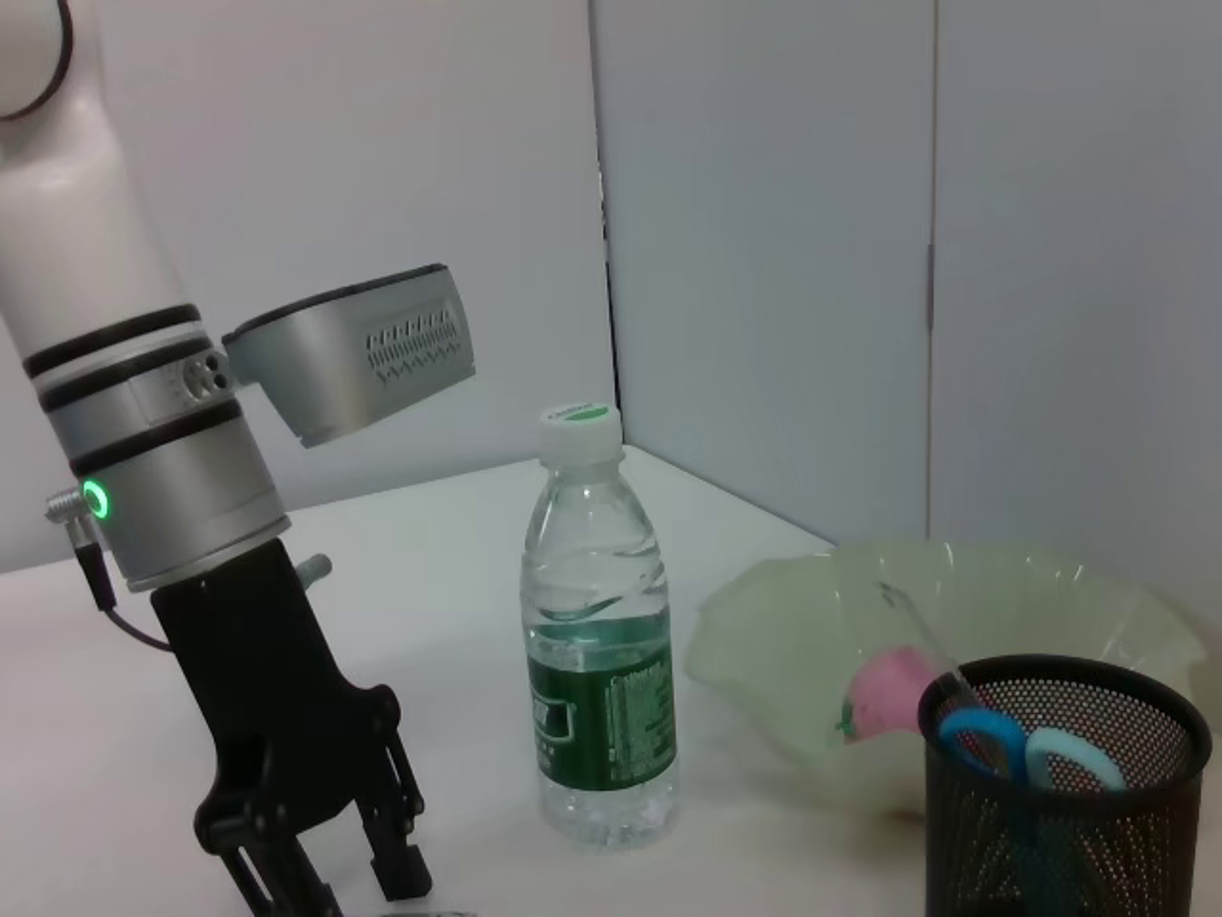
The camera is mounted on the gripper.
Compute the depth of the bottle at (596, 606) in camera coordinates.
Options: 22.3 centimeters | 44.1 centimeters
44.1 centimeters
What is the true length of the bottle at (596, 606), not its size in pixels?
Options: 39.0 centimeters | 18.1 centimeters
18.1 centimeters
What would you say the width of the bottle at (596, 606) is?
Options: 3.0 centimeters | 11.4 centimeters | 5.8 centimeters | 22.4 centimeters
5.8 centimeters
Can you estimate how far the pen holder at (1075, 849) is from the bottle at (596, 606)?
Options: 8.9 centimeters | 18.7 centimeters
18.7 centimeters
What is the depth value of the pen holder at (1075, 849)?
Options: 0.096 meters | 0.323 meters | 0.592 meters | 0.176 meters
0.323 meters
